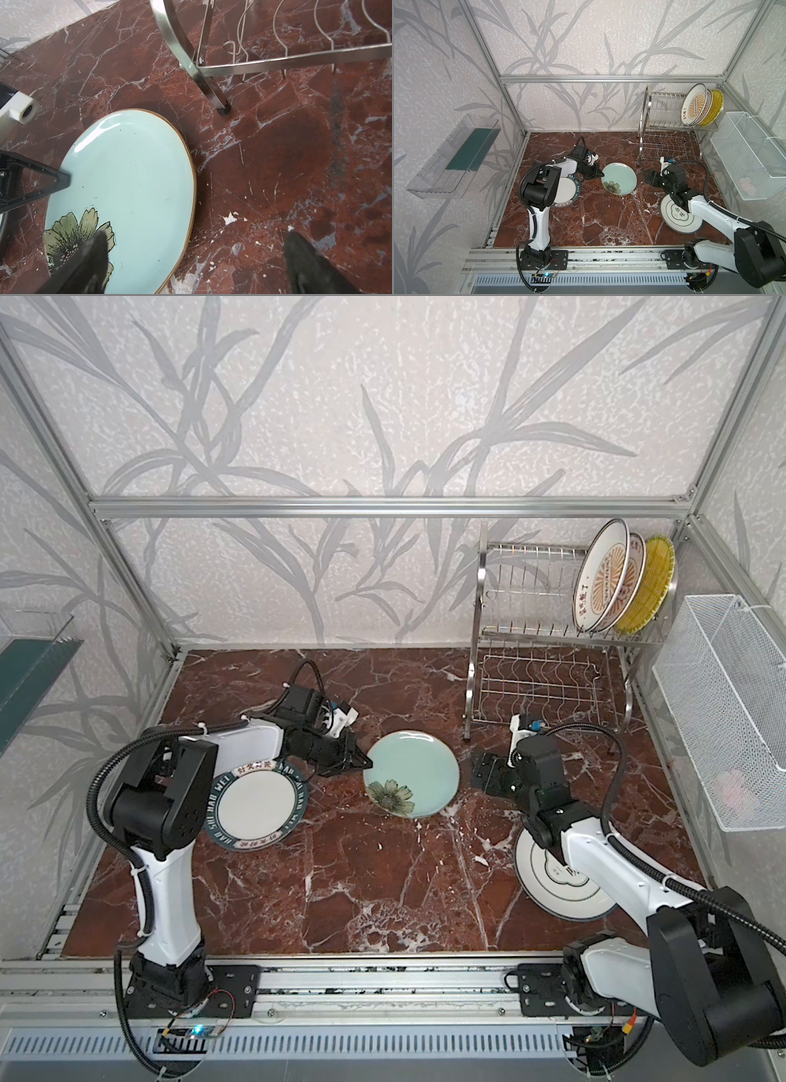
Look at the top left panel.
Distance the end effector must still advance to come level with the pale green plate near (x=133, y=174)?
approx. 5.6in

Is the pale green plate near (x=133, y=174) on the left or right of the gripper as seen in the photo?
left

